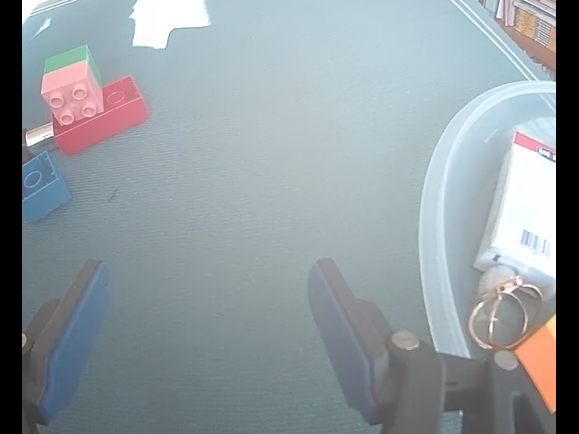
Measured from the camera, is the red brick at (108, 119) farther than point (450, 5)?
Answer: No.
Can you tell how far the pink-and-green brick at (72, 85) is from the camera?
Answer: 7.2 in.
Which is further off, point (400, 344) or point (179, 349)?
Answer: Point (179, 349).
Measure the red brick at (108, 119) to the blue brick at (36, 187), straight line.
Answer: 2.6 in.
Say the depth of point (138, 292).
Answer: 6.4 in.
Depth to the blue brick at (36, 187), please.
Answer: 7.0 in.
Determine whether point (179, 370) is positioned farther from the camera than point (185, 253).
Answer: No.
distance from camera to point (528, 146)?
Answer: 6.7 in.
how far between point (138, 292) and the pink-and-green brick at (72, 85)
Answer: 5.0 in.
